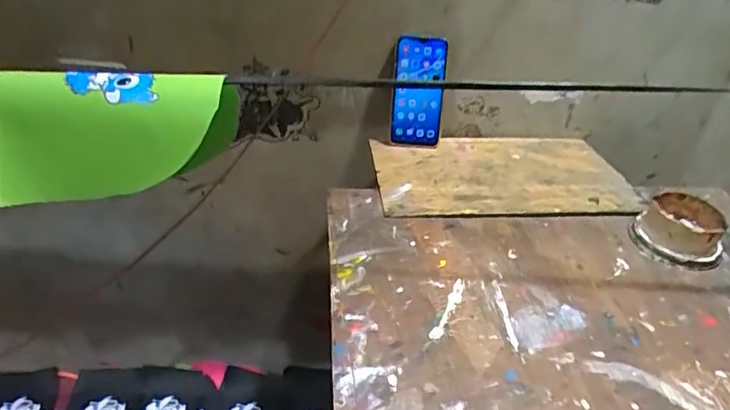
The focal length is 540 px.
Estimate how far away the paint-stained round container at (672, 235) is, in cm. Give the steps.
Opposite edges: (634, 218), (722, 257)
True size ≈ 11.8 cm
Apparent size = sqrt((722 - 634)^2 + (257 - 218)^2) = 96 px
Distance from the camera = focal length * true size / apparent size = 540 * 11.8 / 96 = 66.4 cm
